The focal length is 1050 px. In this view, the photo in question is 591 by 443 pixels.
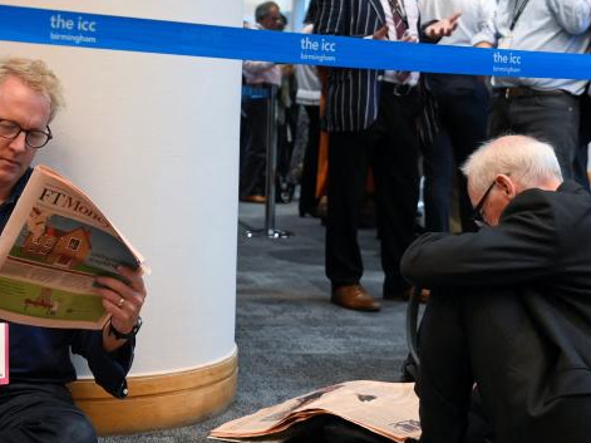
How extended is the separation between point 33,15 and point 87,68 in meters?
0.31

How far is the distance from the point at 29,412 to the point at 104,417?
0.53 m

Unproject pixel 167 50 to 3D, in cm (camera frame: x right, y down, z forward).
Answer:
(-30, -40, 241)

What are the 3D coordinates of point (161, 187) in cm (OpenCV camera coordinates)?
(-34, -9, 264)

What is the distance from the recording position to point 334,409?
261cm

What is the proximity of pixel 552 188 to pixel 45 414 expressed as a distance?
1.16 metres

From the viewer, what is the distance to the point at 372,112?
4.39 meters

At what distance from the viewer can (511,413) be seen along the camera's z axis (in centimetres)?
208

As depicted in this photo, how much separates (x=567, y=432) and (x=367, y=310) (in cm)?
246

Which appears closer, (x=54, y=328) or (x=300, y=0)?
(x=54, y=328)

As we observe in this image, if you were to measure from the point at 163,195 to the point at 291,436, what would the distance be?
69cm

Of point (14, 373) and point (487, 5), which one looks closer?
point (14, 373)

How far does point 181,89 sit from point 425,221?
2.65 meters

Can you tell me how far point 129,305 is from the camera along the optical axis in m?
2.16

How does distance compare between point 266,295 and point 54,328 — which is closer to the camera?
point 54,328

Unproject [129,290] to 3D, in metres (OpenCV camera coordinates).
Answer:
(-0.34, 0.14, 2.14)

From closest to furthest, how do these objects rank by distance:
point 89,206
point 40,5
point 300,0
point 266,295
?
point 89,206
point 40,5
point 266,295
point 300,0

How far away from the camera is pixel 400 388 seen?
9.47 ft

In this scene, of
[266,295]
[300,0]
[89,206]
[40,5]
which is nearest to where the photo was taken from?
[89,206]

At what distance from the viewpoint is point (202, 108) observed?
8.88 feet

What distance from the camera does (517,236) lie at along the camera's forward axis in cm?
211

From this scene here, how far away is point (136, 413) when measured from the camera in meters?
2.69

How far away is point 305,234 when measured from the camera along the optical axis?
23.4 feet
